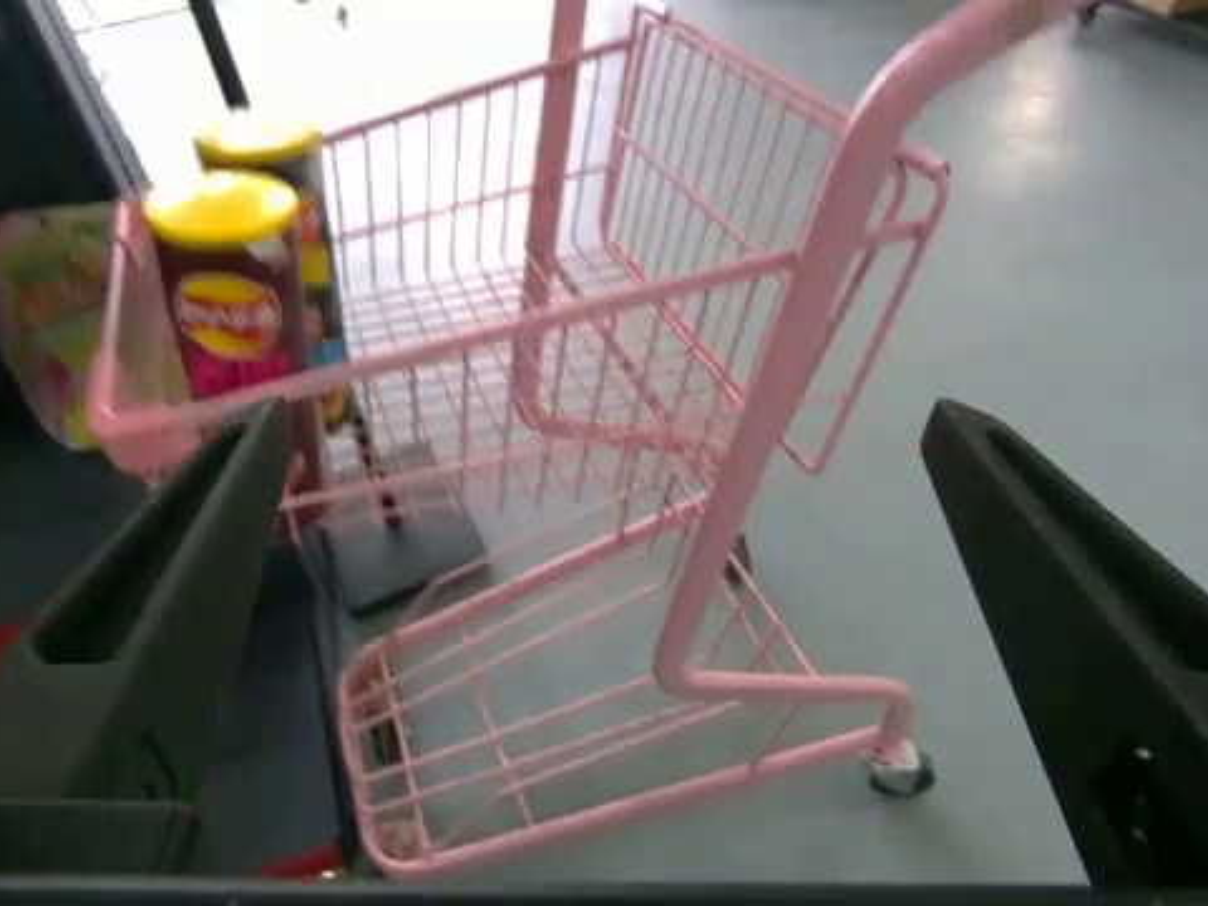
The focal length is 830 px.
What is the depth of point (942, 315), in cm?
162.5
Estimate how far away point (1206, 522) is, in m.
1.23
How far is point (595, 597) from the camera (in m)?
1.19
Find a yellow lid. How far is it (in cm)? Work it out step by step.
Position in the image: (232, 210)
Edges: (151, 228), (292, 192)
Span in pixels = √((292 − 151)² + (228 − 192)²) = 146 px
Real span ≈ 6.5 cm
Depth = focal length × real span ÷ span in pixels = 830 × 6.5 ÷ 146 = 37.0 cm
